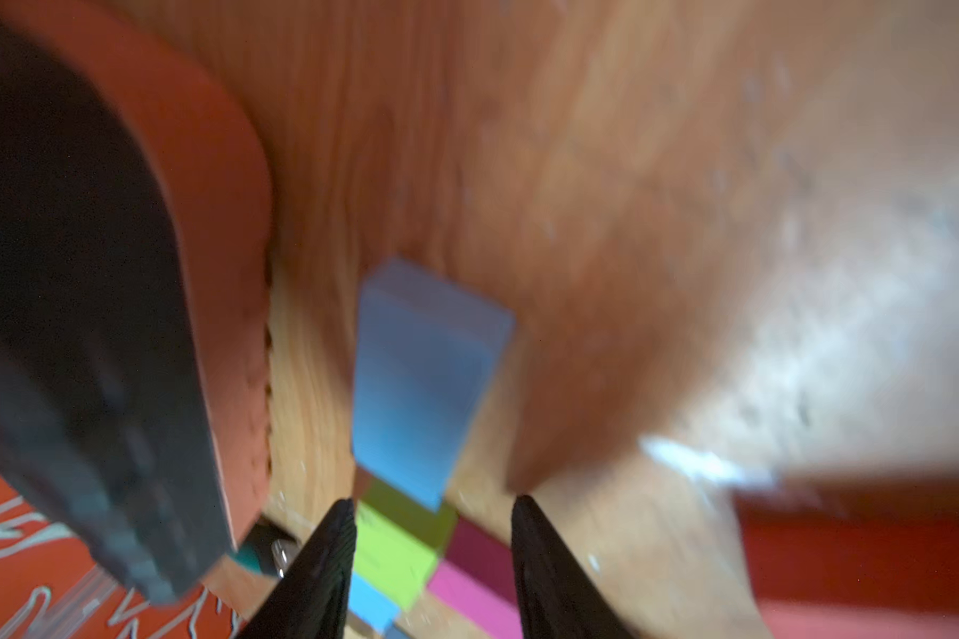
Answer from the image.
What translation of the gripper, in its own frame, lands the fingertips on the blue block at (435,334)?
left by 0.1 cm, then up by 5.5 cm, then back by 0.5 cm
